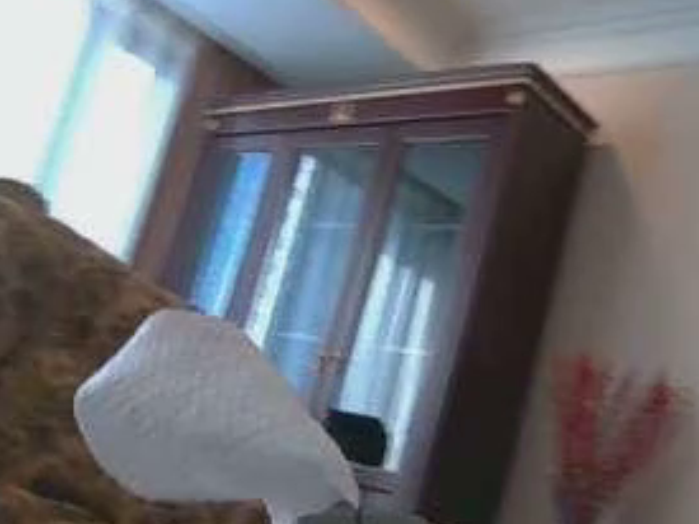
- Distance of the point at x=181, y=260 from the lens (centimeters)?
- I'd say 377.2 cm.
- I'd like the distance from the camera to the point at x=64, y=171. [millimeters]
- Approximately 3523 mm.
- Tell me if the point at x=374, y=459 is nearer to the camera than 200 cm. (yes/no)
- No
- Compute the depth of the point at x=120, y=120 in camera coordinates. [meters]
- The camera is 3.675 m from the point at x=120, y=120.
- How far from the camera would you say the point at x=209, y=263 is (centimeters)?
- It's about 368.4 cm away.
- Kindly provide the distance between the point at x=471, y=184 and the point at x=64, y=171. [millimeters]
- Just about 1508 mm.
